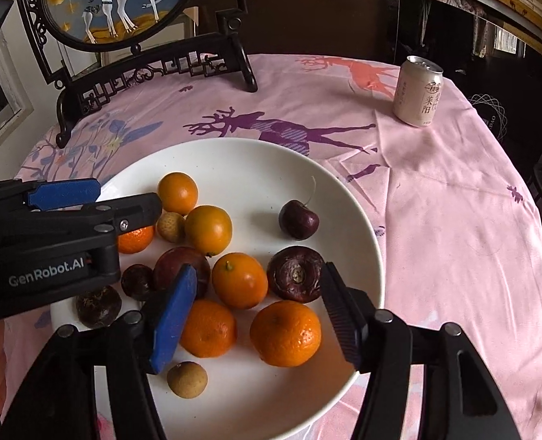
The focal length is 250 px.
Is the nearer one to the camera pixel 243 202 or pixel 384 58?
pixel 243 202

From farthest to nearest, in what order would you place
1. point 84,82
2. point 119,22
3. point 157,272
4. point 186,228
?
point 84,82, point 119,22, point 186,228, point 157,272

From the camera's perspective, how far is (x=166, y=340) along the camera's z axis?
7.6 cm

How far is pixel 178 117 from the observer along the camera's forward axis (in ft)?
1.051

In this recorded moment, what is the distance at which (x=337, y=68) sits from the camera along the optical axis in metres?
0.404

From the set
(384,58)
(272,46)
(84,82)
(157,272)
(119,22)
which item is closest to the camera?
(157,272)

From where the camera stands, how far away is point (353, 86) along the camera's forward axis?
1.174 feet

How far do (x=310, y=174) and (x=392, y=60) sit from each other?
0.949 metres

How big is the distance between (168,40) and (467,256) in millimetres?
1286

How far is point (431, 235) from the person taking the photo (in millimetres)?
190

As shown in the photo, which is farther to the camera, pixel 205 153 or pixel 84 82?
pixel 84 82

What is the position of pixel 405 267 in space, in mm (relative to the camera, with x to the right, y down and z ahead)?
(108, 39, 178)

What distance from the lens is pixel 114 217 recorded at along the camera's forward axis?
3.64 inches

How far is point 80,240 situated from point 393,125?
0.343 metres

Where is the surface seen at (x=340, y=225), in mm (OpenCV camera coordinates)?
(51, 5, 180)

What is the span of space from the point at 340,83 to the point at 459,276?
34.3 centimetres

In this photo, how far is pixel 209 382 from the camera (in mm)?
136

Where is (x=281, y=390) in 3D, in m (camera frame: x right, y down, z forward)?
(0.008, 0.105, 0.128)

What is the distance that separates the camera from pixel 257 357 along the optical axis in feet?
0.479

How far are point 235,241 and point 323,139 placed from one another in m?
0.156

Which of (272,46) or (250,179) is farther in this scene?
(272,46)

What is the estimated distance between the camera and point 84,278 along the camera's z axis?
0.221ft

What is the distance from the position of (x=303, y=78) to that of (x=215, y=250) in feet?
1.135
